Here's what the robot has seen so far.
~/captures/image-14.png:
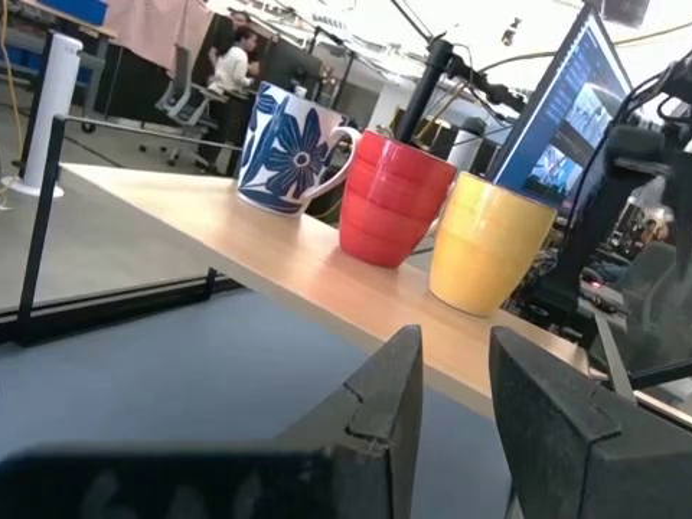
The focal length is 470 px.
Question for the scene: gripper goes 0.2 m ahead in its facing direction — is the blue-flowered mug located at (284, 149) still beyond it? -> Yes
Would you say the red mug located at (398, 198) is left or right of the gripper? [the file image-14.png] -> left
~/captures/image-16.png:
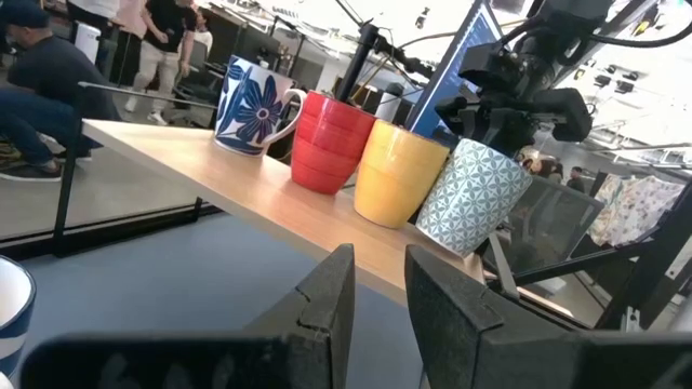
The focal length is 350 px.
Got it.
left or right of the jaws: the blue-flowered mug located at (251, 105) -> left
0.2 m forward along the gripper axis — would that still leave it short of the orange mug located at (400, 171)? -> Yes
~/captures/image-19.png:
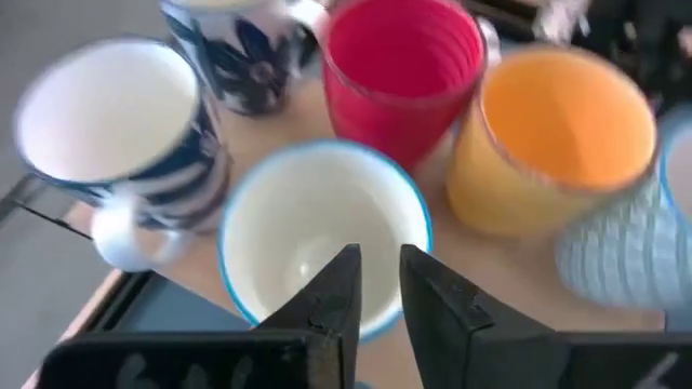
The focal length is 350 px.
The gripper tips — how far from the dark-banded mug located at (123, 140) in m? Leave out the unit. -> 0.130
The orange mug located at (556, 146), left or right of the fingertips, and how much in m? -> right: 0.122
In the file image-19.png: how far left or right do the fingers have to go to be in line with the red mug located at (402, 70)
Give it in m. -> right: 0.026
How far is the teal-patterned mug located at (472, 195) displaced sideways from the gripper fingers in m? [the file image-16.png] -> right: 0.107
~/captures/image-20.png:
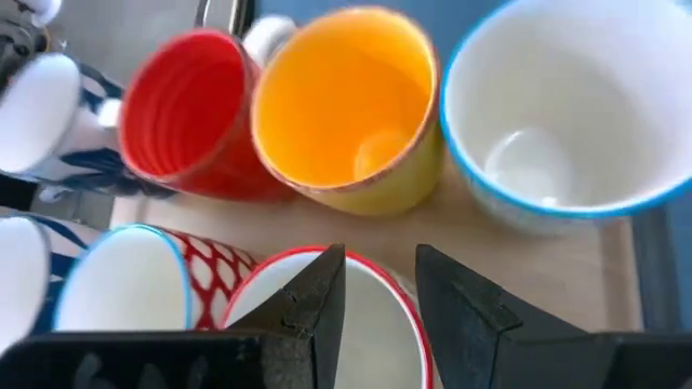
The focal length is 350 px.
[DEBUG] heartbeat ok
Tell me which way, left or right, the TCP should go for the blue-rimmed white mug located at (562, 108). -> right
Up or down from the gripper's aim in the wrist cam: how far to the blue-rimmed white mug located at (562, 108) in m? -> up: 0.039
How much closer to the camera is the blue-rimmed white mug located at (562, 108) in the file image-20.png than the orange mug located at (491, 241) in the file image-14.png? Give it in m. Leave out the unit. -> 0.188
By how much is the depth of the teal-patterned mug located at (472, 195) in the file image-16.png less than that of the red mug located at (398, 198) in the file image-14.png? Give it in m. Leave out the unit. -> 0.054
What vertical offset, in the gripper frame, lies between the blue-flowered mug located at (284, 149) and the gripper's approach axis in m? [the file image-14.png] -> up: 0.009
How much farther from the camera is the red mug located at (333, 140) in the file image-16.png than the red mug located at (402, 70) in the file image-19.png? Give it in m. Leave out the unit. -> 0.145
